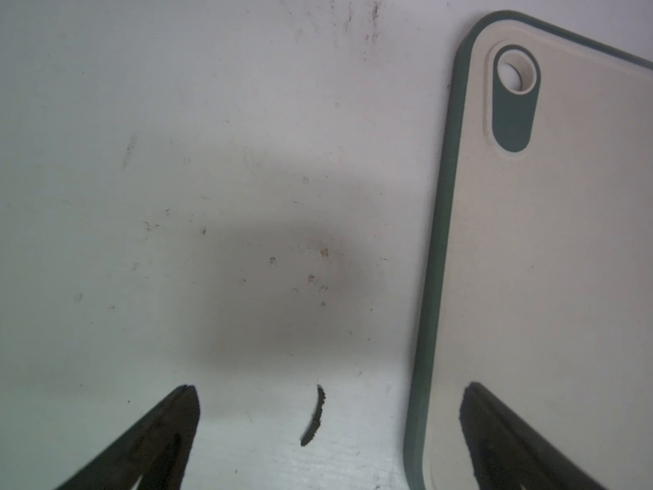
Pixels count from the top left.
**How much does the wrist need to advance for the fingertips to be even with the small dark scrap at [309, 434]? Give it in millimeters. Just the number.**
17

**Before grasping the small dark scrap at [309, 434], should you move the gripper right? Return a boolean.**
False

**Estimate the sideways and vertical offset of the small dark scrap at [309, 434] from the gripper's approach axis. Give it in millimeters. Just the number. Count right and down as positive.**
-11, 50

